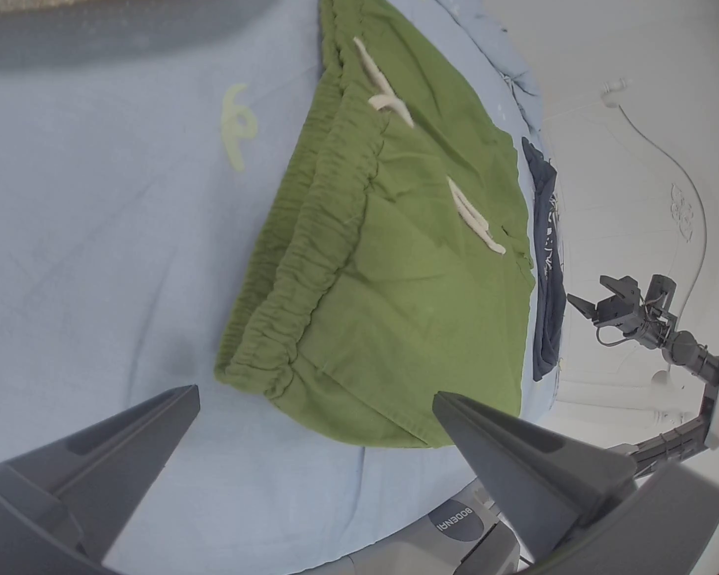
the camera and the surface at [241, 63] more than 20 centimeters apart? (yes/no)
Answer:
No
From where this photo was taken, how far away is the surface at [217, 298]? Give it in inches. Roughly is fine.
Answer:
4 inches
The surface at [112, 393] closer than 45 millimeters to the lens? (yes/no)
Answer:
No
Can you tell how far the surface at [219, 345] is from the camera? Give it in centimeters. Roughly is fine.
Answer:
10 centimeters
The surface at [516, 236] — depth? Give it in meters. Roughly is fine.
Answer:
0.34 meters
